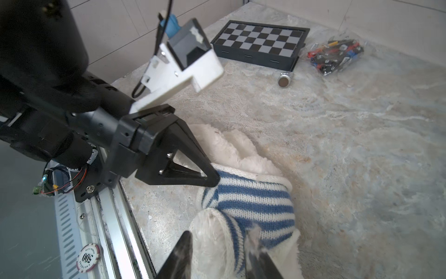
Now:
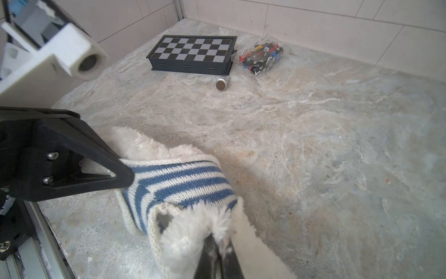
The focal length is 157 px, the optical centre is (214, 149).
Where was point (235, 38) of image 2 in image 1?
[307, 30]
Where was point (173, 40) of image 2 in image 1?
[239, 26]
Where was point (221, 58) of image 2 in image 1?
[289, 52]
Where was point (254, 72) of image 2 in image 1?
[323, 72]
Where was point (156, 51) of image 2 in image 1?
[220, 37]
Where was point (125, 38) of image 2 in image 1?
[190, 19]
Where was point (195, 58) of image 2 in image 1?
[260, 49]
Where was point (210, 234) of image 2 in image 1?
moved
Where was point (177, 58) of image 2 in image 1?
[241, 46]
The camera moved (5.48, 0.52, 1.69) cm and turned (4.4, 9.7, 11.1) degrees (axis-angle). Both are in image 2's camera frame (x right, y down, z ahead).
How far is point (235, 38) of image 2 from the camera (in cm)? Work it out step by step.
Match in image 1: (307, 30)
Lens distortion: small, but non-square pixels can throw off triangulation
Depth ≈ 46.1 cm
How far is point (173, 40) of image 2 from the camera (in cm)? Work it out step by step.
Match in image 1: (239, 26)
Lens distortion: small, but non-square pixels can throw off triangulation
Depth ≈ 49.9 cm
